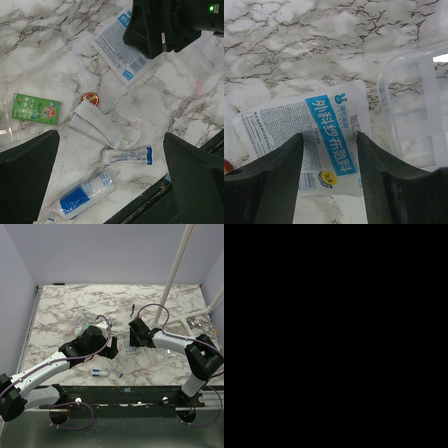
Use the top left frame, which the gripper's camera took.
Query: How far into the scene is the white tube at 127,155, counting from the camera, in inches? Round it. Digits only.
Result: 11
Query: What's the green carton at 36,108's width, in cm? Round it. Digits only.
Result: 3
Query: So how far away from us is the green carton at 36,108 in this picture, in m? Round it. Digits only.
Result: 0.24
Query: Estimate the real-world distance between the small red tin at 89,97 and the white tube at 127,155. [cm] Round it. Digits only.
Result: 11
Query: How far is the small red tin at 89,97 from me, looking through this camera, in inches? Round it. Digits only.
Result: 11
